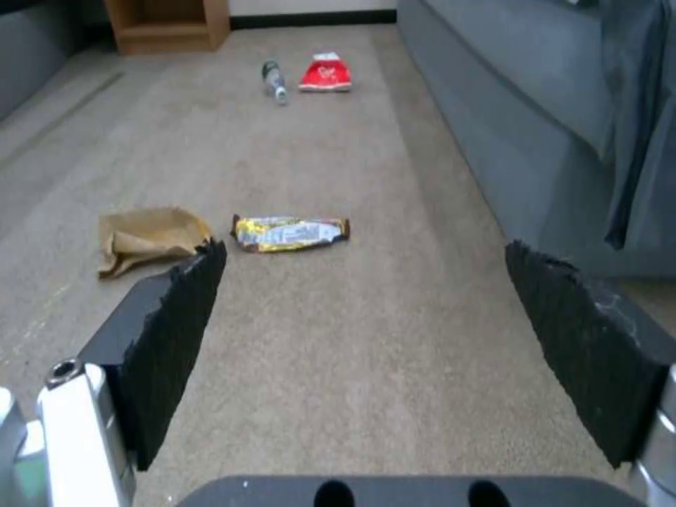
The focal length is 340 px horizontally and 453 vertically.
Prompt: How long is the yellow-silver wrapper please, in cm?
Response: 20.0 cm

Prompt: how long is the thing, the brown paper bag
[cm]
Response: 16.1 cm

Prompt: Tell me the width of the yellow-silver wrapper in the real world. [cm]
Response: 6.2 cm

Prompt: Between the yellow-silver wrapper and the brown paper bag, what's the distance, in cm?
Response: 22.7 cm

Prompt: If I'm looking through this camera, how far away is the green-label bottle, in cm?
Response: 100.4 cm

